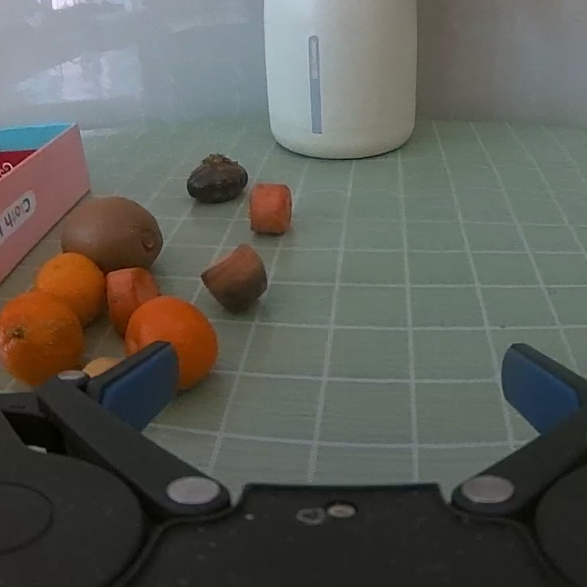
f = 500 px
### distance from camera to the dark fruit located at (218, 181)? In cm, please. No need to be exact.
approximately 34 cm

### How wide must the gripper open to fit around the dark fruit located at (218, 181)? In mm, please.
approximately 38 mm

